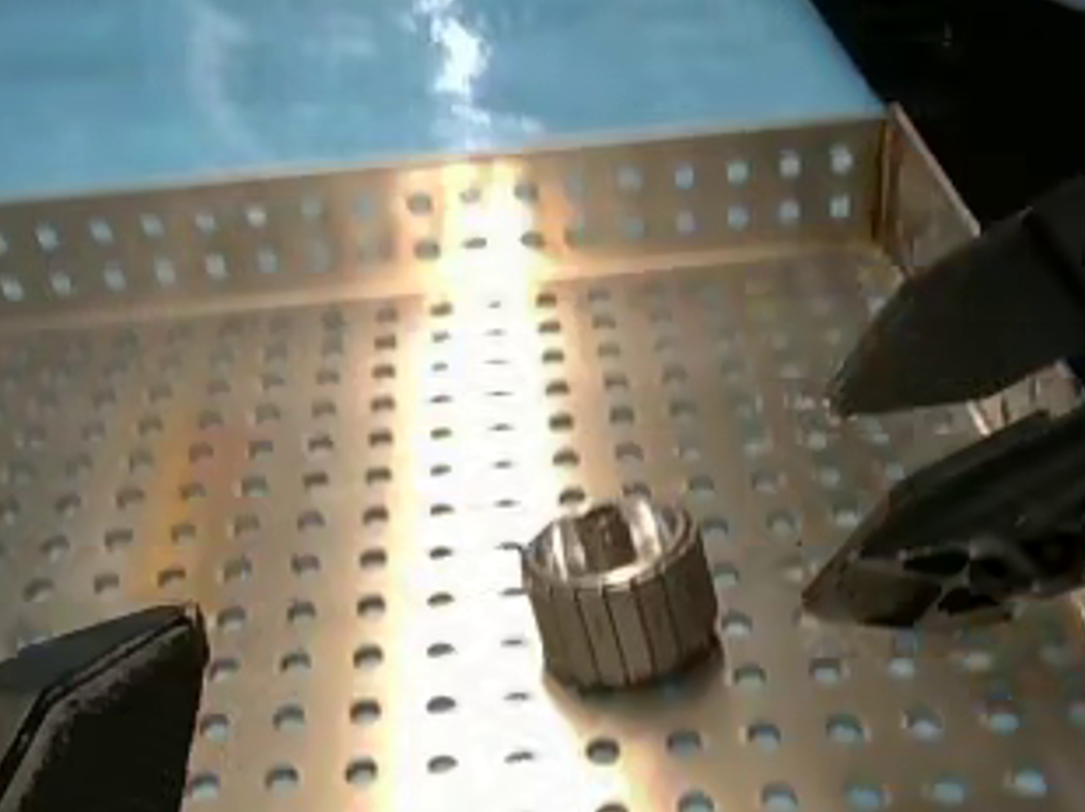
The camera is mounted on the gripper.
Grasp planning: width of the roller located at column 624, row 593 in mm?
34
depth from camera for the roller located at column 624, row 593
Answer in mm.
245
